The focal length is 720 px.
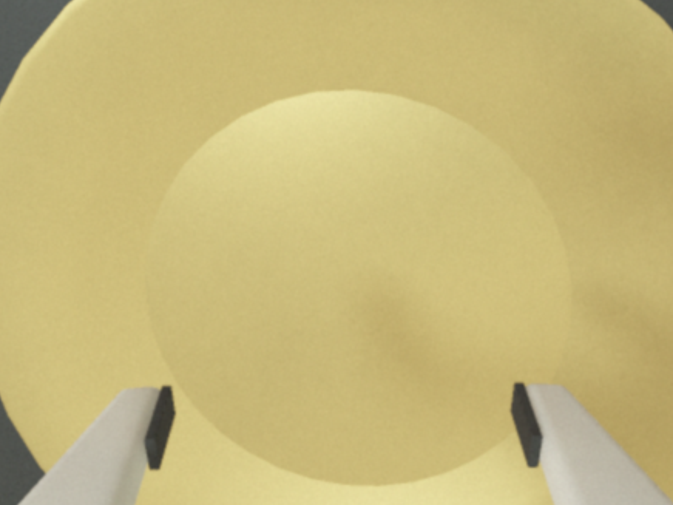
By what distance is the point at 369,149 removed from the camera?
23.8 centimetres

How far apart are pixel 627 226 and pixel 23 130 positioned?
0.196 metres

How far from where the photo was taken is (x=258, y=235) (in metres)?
0.255

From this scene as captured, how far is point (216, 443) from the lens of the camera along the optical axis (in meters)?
0.286

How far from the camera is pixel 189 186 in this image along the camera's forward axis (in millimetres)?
252

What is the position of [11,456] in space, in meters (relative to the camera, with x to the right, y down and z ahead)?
(-0.138, 0.087, 0.310)

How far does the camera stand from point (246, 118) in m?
0.241

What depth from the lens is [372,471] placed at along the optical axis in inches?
11.08

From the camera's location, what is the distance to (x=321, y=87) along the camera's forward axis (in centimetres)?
23.3

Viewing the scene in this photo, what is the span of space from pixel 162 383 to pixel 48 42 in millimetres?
131

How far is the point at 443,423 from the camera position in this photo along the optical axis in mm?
270

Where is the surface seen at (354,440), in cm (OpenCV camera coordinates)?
(0.7, 7.2, 27.8)

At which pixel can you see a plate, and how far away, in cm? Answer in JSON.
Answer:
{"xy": [369, 254], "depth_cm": 25.1}
